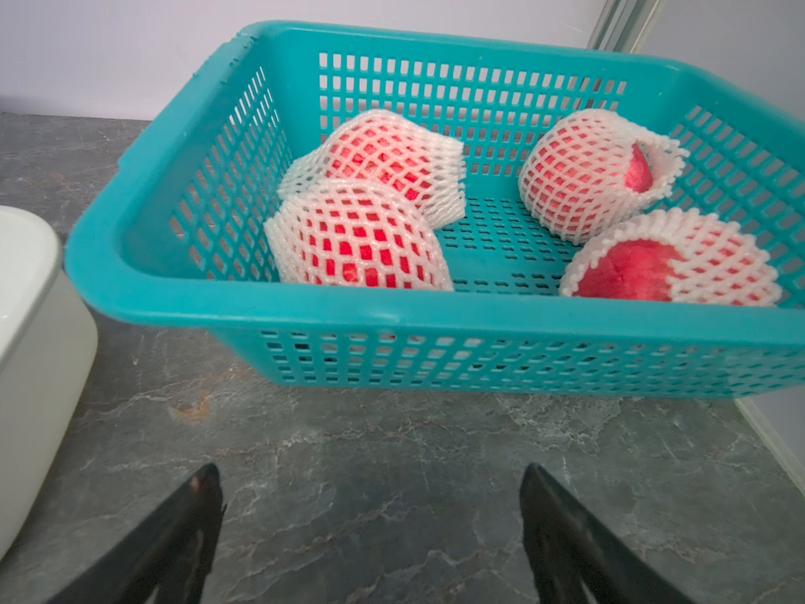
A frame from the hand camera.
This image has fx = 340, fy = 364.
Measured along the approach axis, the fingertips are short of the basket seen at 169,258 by 5.2 cm.
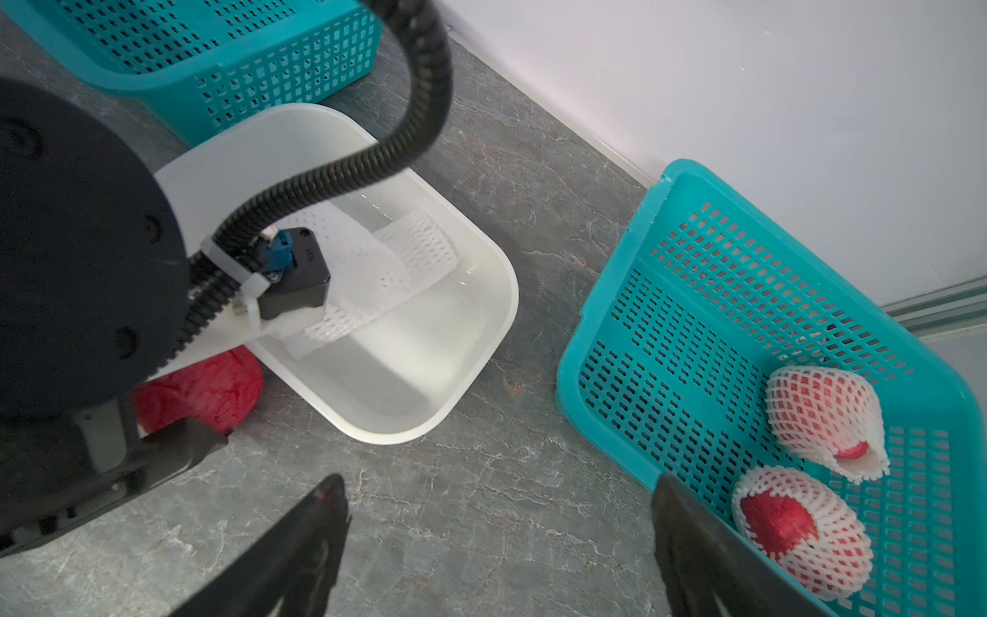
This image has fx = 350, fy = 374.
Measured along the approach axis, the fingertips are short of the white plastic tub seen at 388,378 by 16.3 cm.
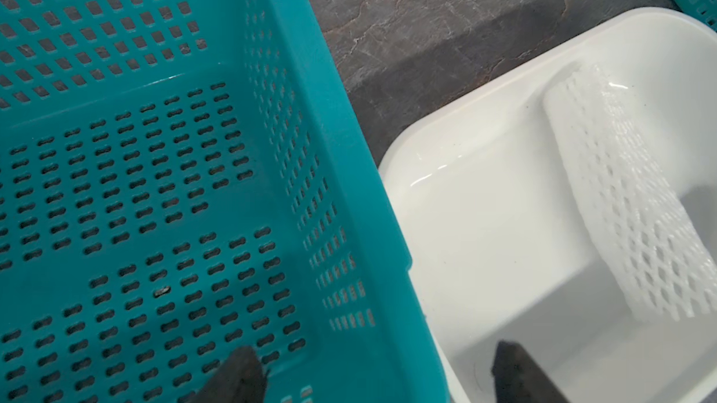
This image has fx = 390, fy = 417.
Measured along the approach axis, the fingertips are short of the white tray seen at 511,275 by 12.1 cm.
